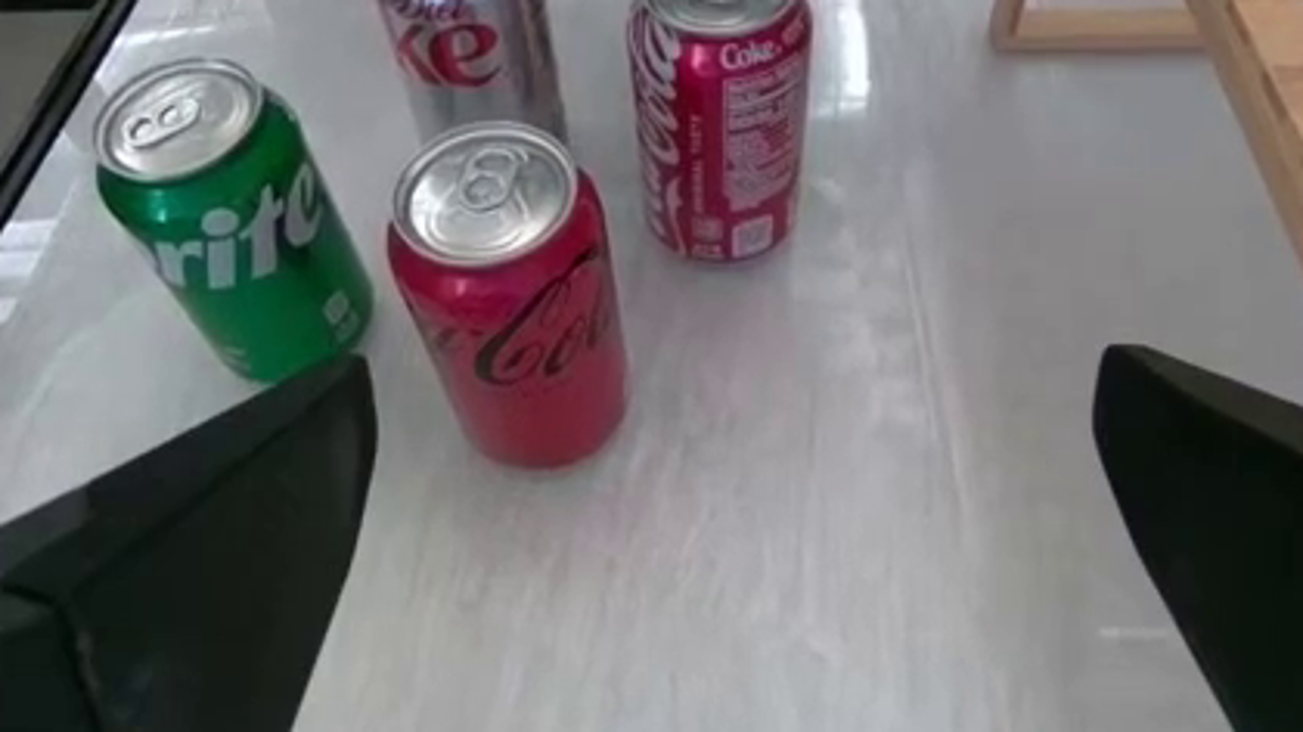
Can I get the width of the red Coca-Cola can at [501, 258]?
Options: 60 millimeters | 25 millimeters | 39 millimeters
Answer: 60 millimeters
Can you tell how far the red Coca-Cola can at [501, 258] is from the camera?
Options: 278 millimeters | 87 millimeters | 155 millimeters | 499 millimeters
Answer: 278 millimeters
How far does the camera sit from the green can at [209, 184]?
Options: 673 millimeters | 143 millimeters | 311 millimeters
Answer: 311 millimeters
